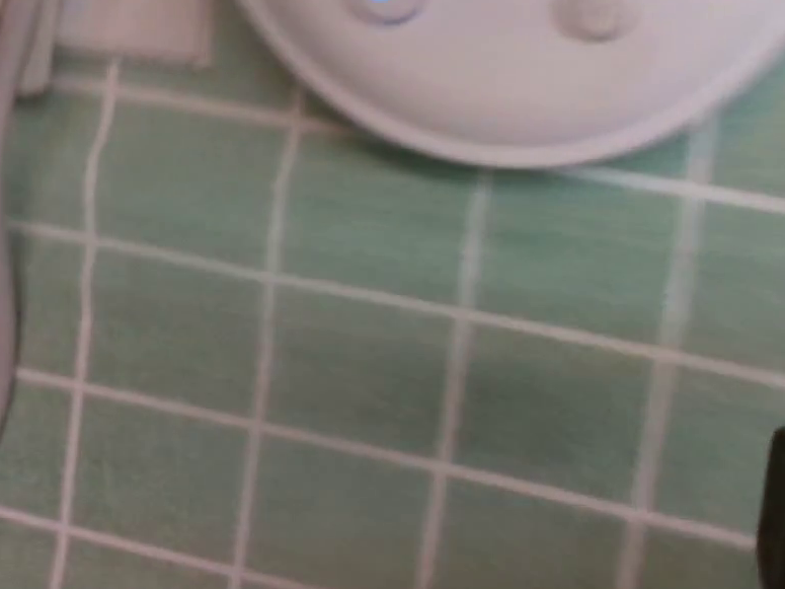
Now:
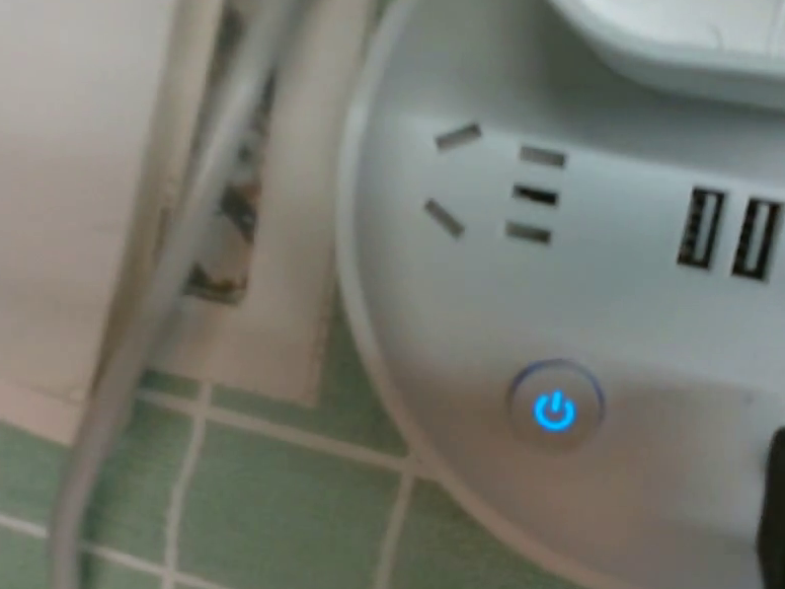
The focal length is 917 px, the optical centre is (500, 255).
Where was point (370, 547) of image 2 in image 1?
[266, 196]
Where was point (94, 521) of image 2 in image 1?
[23, 200]
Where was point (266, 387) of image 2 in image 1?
[167, 54]
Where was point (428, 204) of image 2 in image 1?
out of view
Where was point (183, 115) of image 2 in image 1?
out of view
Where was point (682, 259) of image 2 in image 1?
out of view
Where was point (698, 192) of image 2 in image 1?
out of view
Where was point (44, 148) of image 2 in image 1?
out of view
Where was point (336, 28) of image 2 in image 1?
out of view
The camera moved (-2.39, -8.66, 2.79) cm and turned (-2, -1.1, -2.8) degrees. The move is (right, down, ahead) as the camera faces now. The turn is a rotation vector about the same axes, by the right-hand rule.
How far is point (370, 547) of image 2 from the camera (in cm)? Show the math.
Same point in image 1: (266, 196)
Lens distortion: small
With the camera's turn undone = (266, 196) rotated by (2, 1.1, 2.8) degrees = (288, 153)
Disparity in y = 153 − 547 = -394 px
Pixels from centre = 153 − 255 = -102 px
Depth = (focal length × move down − pixels from centre × move ahead) ÷ disparity = (917 × (-8.66) − (-102) × 2.79) ÷ (-394) = (-7941.22 − (-284.58)) ÷ (-394) = -7656.64 ÷ (-394) = 19.4 cm
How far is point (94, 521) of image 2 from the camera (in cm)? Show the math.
Same point in image 1: (23, 200)
Lens distortion: small
With the camera's turn undone = (23, 200) rotated by (2, 1.1, 2.8) degrees = (48, 146)
Disparity in y = 146 − 521 = -375 px
Pixels from centre = 146 − 255 = -109 px
Depth = (focal length × move down − pixels from centre × move ahead) ÷ disparity = (917 × (-8.66) − (-109) × 2.79) ÷ (-375) = (-7941.22 − (-304.11)) ÷ (-375) = -7637.11 ÷ (-375) = 20.4 cm
